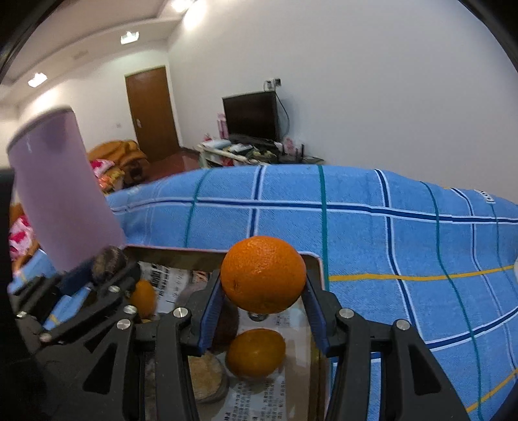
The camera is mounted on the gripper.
Would `dist(the orange at pixel [263, 272]) > dist(the black television)` evaluate to true, with dist measured from the camera?
Answer: No.
With only the camera's flash lighting them and equally reflective surfaces, which should I tell someone will look dimmer, the orange at pixel [263, 272] or the black television?
Answer: The black television.
If a hook dragged the blue cloth at pixel [378, 231] horizontally until it lined up with the picture's centre, would it move left or right?
Answer: Left.
If the robot kept only the right half of the image, would the part of the blue cloth at pixel [378, 231] still be visible?
Answer: Yes.
If a level laser beam moves upward across the image from its bottom, which of the black television or the orange at pixel [263, 272] does it cross first?
Answer: The orange.
